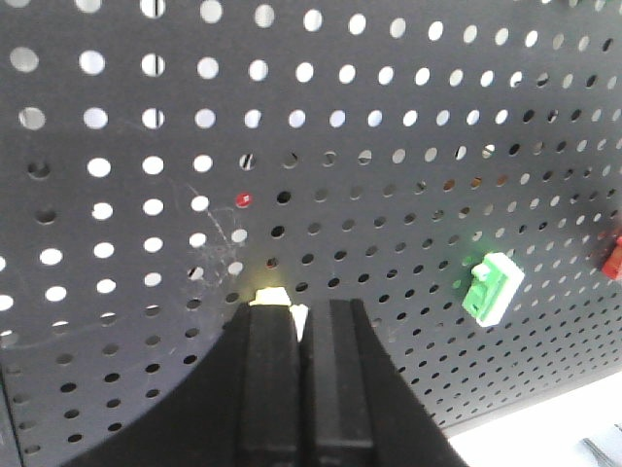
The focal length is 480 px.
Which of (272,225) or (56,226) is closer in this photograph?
(56,226)

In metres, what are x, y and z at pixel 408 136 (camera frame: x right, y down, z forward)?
(0.043, -0.030, 0.193)

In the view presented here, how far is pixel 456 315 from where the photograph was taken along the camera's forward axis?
0.914 feet

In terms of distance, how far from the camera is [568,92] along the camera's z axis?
0.710ft

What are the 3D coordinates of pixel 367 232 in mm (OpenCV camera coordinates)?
(30, 9, 212)

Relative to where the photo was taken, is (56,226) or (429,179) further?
(429,179)

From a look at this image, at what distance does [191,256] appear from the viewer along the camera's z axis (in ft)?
0.594

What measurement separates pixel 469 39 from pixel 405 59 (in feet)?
0.090

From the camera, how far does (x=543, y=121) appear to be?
21.7 cm

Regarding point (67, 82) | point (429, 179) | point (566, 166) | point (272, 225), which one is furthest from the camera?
point (566, 166)

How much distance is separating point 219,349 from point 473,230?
0.609ft

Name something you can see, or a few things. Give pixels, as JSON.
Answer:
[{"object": "yellow switch", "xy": [273, 297]}, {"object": "red clip", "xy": [612, 255]}]

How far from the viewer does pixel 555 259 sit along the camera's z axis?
0.291 m

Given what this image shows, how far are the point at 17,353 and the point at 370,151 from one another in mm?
150

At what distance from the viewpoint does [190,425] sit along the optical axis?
6.7 centimetres

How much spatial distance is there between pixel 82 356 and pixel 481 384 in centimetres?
27.5

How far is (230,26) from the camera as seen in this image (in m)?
0.145

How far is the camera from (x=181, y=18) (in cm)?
13.8
